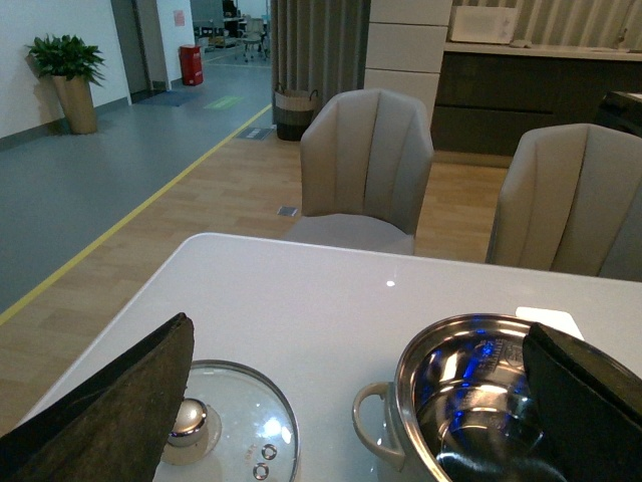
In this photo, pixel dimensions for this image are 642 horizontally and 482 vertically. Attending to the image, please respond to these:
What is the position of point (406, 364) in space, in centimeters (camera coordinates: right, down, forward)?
(8.2, 11.0, 37.6)

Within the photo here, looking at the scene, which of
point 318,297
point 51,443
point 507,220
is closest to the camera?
point 51,443

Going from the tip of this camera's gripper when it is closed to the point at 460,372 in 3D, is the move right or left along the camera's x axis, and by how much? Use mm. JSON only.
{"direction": "right", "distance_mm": 142}

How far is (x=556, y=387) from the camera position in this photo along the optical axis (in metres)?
0.087

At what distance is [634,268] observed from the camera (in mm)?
1085

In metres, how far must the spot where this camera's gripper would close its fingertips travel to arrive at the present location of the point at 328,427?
0.421

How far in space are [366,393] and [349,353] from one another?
0.218 meters

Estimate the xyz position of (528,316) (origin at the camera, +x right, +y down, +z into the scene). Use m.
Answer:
(0.347, 0.117, 0.664)

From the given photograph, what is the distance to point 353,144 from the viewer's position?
1.485 meters

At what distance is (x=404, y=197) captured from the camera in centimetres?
144.4

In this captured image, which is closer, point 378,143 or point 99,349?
point 99,349

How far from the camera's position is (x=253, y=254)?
0.800 meters

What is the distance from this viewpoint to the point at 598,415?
7.6 centimetres

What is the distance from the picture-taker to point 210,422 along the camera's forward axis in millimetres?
416

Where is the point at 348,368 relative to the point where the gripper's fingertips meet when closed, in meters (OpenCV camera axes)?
(0.031, 0.147, 0.455)

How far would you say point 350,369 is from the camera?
1.822 feet

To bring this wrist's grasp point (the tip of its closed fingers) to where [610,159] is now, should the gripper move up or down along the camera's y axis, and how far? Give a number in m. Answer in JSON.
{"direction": "up", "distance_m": 0.256}

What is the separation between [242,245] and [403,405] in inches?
21.84

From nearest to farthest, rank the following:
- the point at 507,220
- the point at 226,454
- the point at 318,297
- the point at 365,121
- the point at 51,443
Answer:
the point at 51,443
the point at 226,454
the point at 318,297
the point at 507,220
the point at 365,121

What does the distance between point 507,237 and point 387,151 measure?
541 mm

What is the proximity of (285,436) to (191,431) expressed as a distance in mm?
114

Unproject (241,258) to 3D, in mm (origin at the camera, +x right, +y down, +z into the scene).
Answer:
(-154, 23, 786)

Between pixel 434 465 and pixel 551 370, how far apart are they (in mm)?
247

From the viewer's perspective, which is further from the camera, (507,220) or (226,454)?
(507,220)

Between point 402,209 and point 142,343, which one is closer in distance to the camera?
point 142,343

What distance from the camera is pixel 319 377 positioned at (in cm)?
54.2
